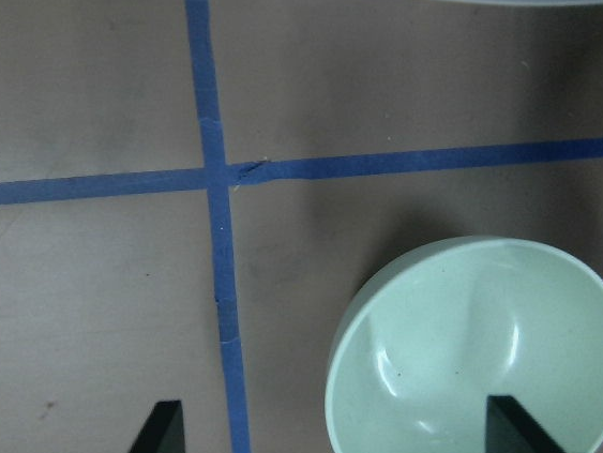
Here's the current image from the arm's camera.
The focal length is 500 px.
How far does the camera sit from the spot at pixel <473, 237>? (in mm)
The distance between the lens and the spot at pixel <473, 237> is 223 mm.
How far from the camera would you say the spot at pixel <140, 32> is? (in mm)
The camera depth at the spot at pixel <140, 32> is 212 mm.
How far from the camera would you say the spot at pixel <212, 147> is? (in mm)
The camera is separated from the spot at pixel <212, 147> by 227 mm.
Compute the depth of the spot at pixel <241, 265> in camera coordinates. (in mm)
The estimated depth of the spot at pixel <241, 265> from the camera is 243 mm.
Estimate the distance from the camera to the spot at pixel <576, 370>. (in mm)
The spot at pixel <576, 370> is at a depth of 239 mm.
